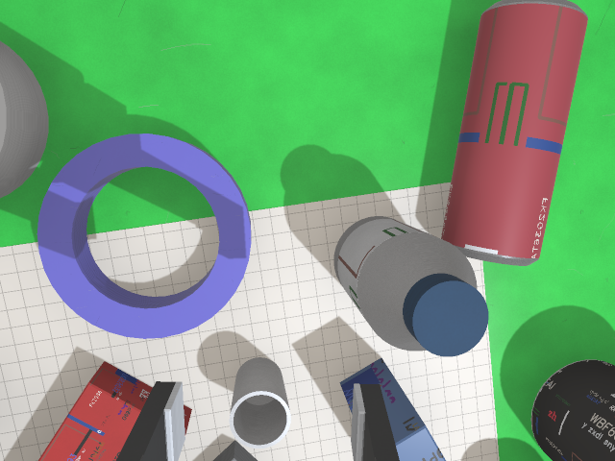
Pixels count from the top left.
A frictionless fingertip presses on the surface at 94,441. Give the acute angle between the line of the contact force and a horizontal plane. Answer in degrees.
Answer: 90
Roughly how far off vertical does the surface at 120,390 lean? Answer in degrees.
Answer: 0
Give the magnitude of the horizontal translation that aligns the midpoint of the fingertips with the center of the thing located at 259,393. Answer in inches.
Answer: 2
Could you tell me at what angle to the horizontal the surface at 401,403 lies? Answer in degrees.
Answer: 90
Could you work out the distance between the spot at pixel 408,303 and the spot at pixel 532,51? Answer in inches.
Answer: 6
